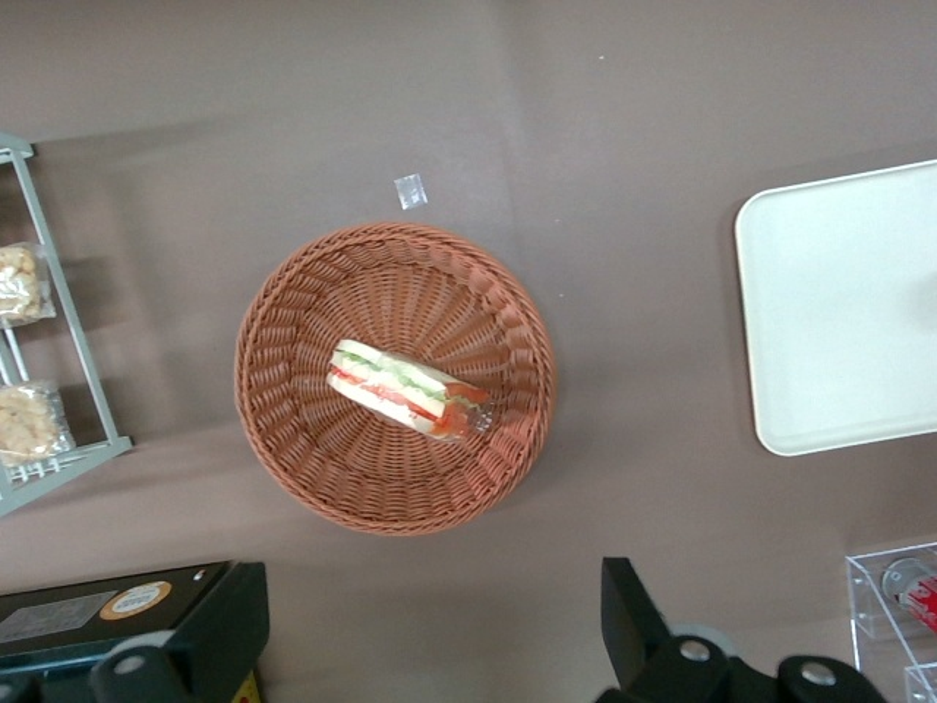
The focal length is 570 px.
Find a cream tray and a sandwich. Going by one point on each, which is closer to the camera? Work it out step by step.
Cream tray: at (849, 293), depth ≈ 55.0 cm
Sandwich: at (407, 388), depth ≈ 47.7 cm
Depths: 47.7 < 55.0
Closer: sandwich
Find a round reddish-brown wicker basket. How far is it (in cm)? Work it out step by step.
Pixel: (293, 432)
Edges: (234, 380), (554, 380)
Size in the image = 554 - 234 = 320 px
Physical size ≈ 29.5 cm
Depth = focal length · physical size / size in the image = 570 · 29.5 / 320 = 52.5 cm
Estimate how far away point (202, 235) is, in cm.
55.9
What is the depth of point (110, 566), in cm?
61.5
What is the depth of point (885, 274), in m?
0.546
